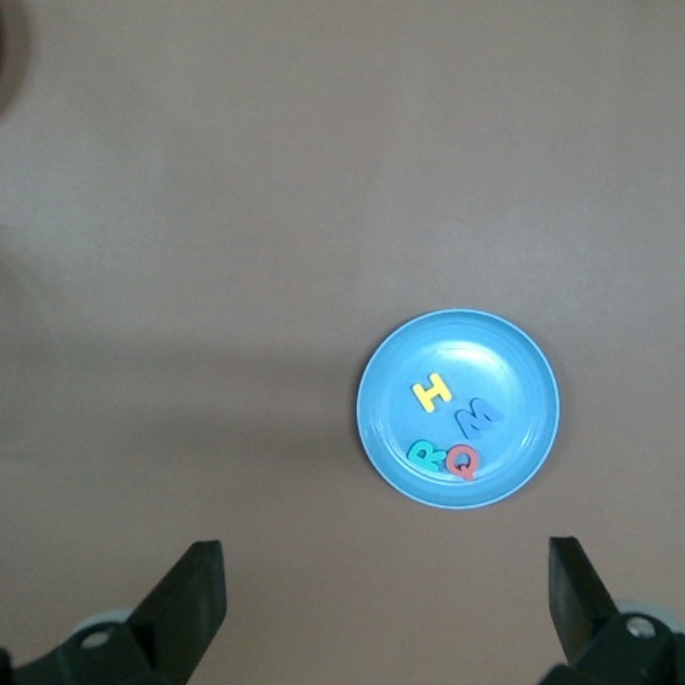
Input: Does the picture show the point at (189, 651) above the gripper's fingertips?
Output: No.
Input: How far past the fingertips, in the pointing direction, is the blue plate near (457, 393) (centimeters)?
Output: 38.7cm.
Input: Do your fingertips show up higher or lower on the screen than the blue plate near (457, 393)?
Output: Lower.
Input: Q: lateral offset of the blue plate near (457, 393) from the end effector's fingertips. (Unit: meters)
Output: Right 0.047m.
